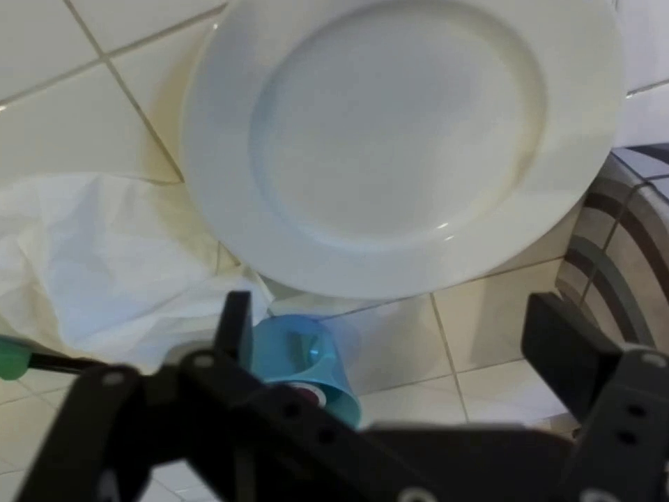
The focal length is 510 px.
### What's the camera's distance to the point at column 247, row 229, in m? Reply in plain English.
The point at column 247, row 229 is at a depth of 0.282 m.

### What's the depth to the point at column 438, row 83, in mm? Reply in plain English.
The point at column 438, row 83 sits 244 mm from the camera.

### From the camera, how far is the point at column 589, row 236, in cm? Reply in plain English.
The z-distance from the camera to the point at column 589, row 236 is 31.4 cm.

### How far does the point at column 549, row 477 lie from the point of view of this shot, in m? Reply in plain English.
The point at column 549, row 477 sits 0.087 m from the camera.

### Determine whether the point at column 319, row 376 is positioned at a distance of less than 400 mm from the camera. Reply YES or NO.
YES.

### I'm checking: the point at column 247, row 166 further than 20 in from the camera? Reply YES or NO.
NO.

